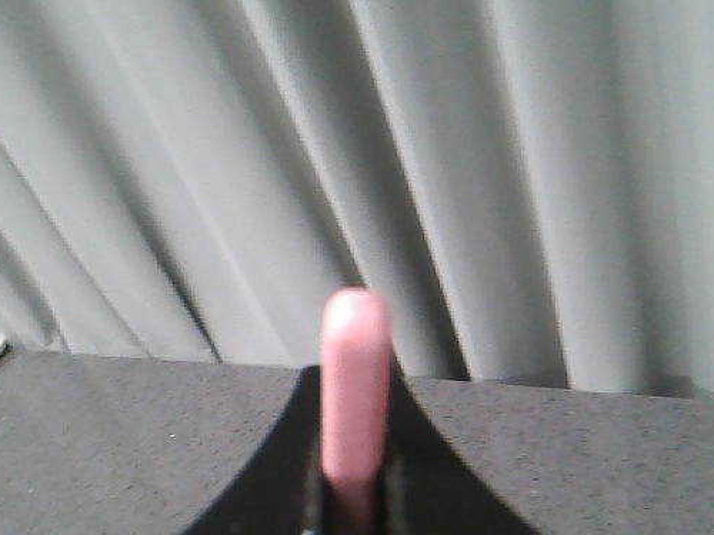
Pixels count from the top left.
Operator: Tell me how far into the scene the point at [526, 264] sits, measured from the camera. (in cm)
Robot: 55.7 centimeters
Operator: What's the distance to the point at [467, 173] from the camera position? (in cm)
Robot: 52.2 centimeters
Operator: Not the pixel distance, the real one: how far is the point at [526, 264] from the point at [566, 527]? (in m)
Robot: 0.190 meters
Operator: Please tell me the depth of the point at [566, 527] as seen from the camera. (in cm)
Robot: 47.1 centimeters
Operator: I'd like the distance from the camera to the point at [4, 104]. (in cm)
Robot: 60.6 centimeters
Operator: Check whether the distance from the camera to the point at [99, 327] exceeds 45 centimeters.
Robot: Yes
